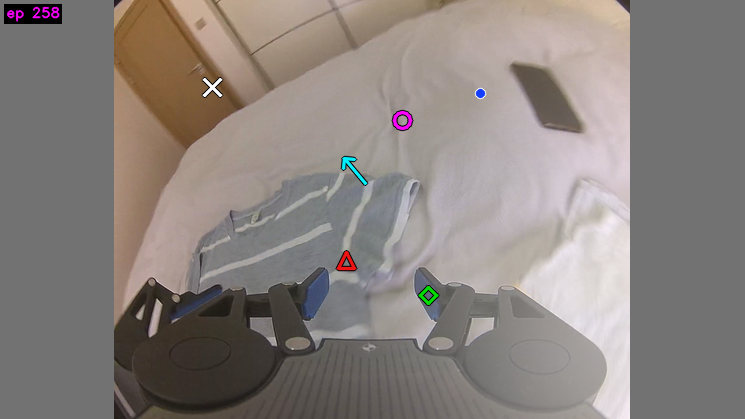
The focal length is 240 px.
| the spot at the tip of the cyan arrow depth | 17.1 inches. |
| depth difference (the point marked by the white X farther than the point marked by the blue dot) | 46.5 inches. |
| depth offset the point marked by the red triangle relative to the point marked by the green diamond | 8.1 inches. |
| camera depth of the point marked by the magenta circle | 16.5 inches. |
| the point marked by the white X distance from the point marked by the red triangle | 83.3 inches. |
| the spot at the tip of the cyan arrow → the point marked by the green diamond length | 14.6 inches. |
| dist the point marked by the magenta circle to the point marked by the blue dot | 6.2 inches. |
